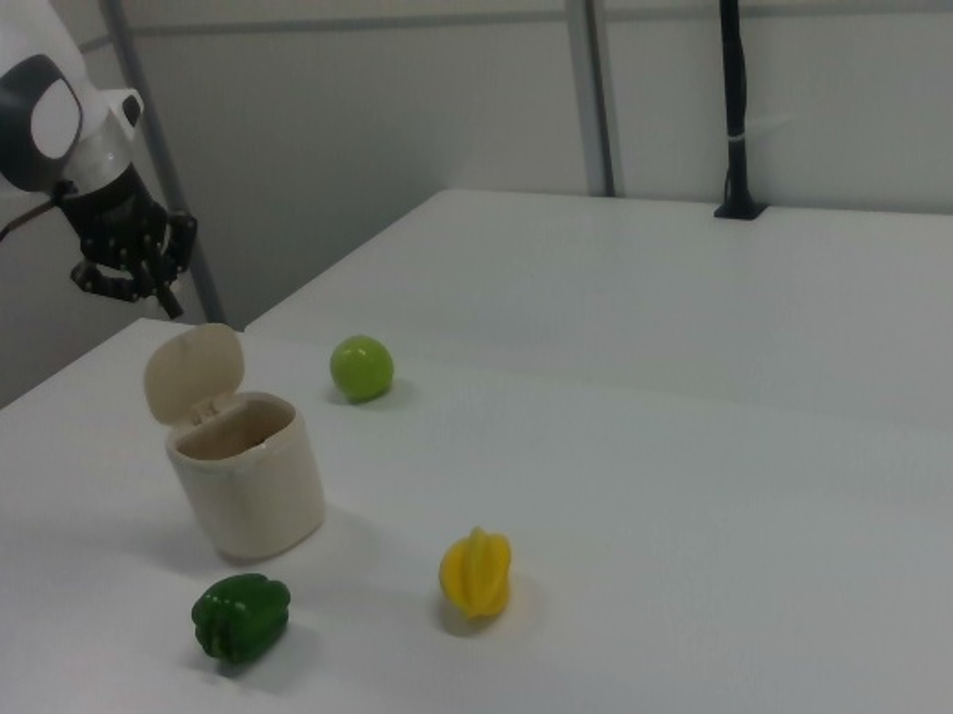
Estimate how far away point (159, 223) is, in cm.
106.2
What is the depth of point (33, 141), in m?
0.841
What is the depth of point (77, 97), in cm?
92.2
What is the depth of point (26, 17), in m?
0.862
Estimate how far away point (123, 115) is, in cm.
99.6
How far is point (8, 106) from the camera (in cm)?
82.5
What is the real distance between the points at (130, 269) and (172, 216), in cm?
6.5
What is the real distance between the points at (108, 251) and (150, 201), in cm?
6.2
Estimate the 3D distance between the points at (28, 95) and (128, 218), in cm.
18.2
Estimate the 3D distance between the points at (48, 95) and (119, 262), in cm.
22.4
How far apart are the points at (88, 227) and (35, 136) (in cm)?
16.8
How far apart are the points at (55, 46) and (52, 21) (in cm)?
2.0
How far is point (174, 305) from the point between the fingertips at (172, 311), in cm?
1.8
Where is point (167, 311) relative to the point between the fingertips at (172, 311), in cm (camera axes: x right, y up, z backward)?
0.1, -0.2, 1.8
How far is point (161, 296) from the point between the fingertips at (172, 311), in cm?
3.3
